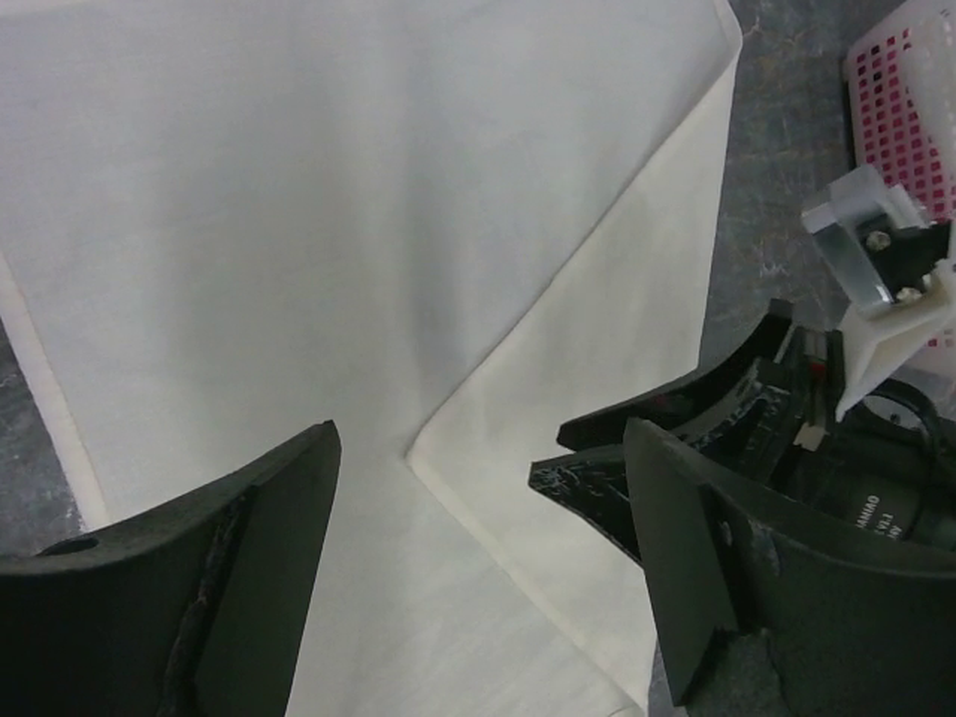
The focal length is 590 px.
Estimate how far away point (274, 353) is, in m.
0.289
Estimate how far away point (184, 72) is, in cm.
26.9
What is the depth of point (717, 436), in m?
0.208
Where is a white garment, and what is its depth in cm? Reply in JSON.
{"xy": [284, 212], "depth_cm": 29.1}
